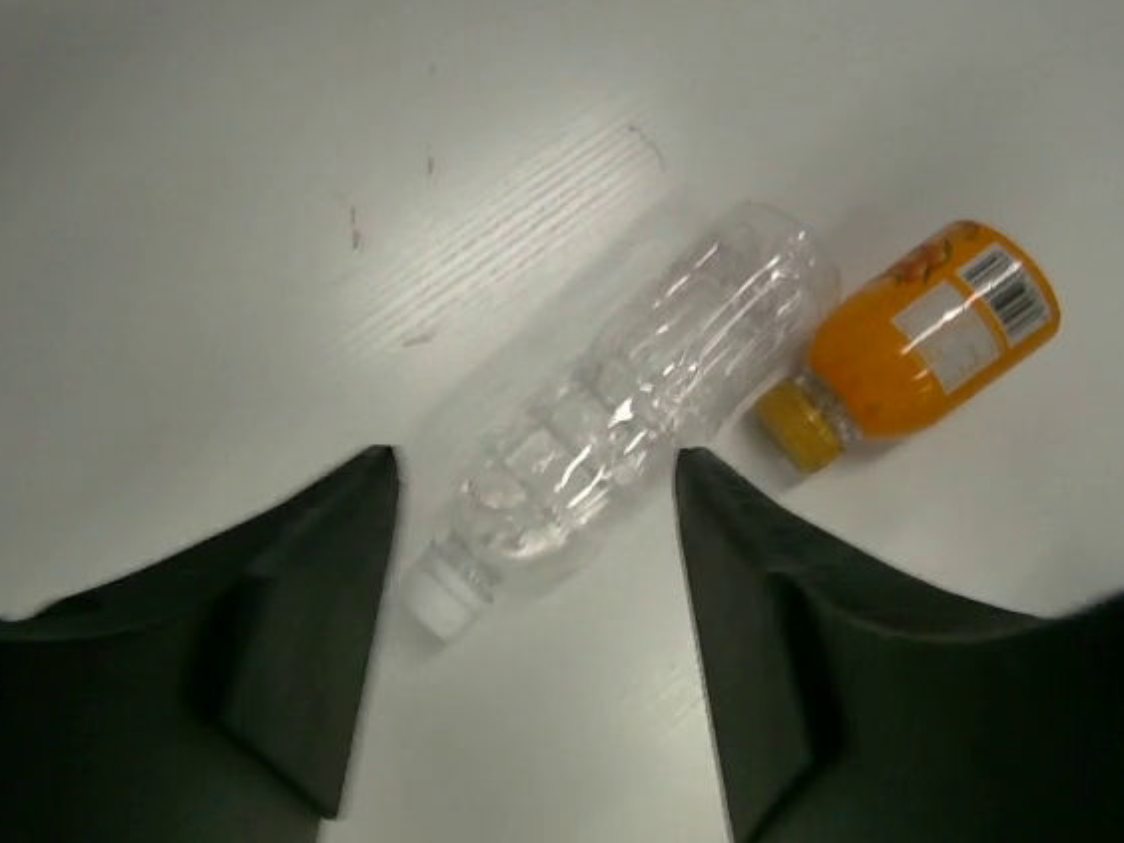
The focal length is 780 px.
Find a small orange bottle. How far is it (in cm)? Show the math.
Pixel: (965, 305)
Edge pixels: (778, 441), (1030, 259)
Apparent size = √((1030 - 778)² + (441 - 259)²) = 311 px
Real size ≈ 11.8 cm
Depth = focal length × real size / apparent size = 780 × 11.8 / 311 = 29.6 cm
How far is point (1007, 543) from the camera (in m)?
0.363
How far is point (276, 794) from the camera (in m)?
0.087
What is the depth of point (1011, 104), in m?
0.385
